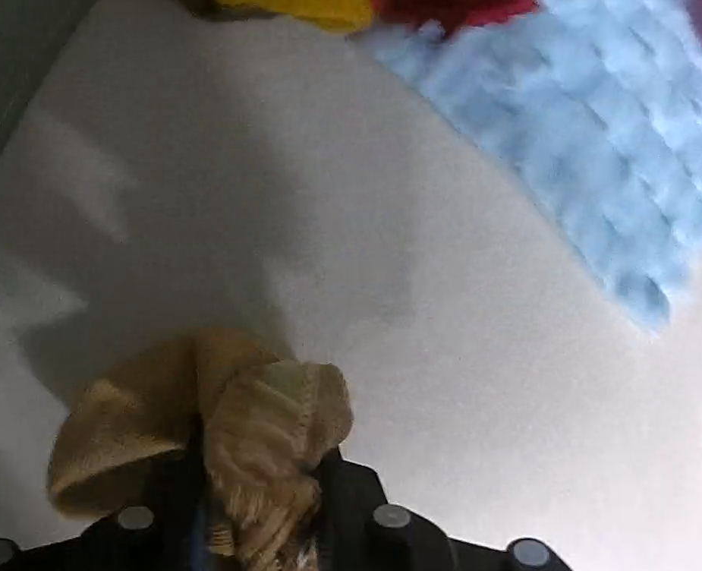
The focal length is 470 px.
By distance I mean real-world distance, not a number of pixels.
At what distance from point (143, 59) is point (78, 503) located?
0.406 feet

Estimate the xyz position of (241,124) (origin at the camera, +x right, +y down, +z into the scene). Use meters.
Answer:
(-0.026, -0.041, 0.110)

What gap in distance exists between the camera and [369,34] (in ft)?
0.355

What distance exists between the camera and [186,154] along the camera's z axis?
11.0 cm

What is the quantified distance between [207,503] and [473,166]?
0.330 feet

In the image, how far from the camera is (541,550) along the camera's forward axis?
7.0 centimetres

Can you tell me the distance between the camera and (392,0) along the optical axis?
90 mm

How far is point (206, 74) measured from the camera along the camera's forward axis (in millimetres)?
108

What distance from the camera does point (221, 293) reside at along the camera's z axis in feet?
0.375

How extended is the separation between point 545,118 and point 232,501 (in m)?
0.119

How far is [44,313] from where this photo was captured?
0.111 m

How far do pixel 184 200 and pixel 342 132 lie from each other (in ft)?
0.142

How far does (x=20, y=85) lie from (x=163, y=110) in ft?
0.162

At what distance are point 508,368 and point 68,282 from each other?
0.123m

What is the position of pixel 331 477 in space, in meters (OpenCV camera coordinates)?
(-0.003, 0.039, 0.090)

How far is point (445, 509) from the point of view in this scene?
127 mm

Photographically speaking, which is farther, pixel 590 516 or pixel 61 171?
pixel 590 516

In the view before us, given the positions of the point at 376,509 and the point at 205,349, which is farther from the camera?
the point at 205,349

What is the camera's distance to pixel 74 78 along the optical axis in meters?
0.104

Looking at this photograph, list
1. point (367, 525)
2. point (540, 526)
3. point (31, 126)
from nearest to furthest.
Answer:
point (367, 525), point (31, 126), point (540, 526)

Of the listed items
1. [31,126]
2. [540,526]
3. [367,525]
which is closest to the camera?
[367,525]

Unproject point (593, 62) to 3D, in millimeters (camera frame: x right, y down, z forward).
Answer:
(74, -64, 112)

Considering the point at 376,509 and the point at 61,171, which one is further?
the point at 61,171
